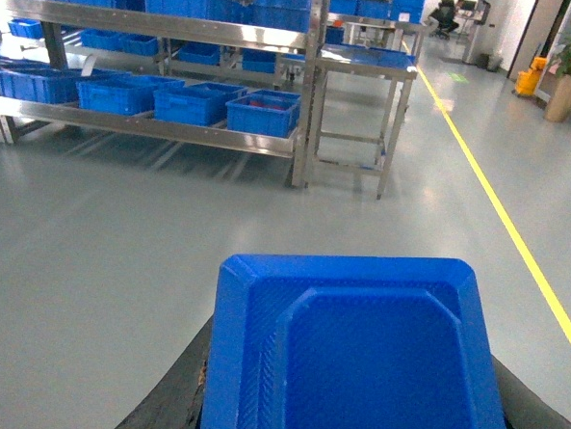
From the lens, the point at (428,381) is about 0.06 m away.
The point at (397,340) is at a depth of 0.06 m.
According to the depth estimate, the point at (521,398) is 0.07 m from the camera.
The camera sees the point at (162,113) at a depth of 2.25 m.
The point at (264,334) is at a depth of 0.06 m.
